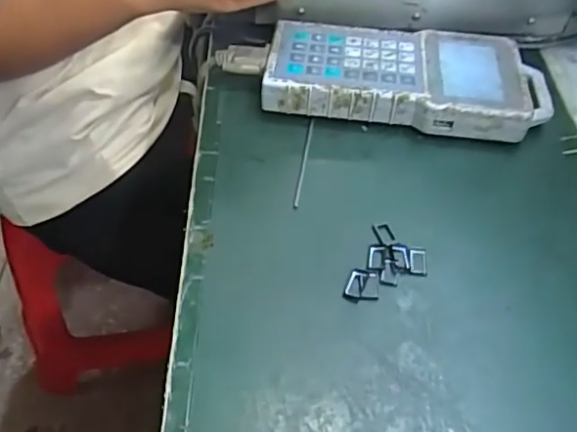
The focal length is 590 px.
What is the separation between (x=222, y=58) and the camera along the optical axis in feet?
1.58

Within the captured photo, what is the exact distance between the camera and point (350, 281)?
370mm

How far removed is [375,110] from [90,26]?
251mm

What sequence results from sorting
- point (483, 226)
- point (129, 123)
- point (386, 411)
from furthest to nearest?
point (129, 123)
point (483, 226)
point (386, 411)

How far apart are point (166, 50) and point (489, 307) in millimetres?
480

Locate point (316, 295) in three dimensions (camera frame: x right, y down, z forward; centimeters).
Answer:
(1.7, 5.0, 36.8)

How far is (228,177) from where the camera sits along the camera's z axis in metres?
0.43

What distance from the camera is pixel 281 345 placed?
1.138 feet

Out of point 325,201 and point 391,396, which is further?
point 325,201

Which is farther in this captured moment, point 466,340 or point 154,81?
point 154,81

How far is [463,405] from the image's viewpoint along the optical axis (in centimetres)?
32.5

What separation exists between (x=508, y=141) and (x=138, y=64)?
1.300ft

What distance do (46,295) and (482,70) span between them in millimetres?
767

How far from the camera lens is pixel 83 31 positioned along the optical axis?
0.50m

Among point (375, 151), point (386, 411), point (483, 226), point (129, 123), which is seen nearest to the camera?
point (386, 411)

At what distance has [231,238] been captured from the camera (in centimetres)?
39.5

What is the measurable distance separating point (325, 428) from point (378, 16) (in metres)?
0.36

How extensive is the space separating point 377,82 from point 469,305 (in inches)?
7.45

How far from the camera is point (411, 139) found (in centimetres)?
45.8

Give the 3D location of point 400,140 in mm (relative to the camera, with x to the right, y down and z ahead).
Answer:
(87, -59, 457)

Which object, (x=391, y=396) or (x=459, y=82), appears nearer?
(x=391, y=396)

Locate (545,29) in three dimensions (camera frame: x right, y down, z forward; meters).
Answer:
(0.228, -0.166, 0.524)

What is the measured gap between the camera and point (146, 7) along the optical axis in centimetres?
47.4
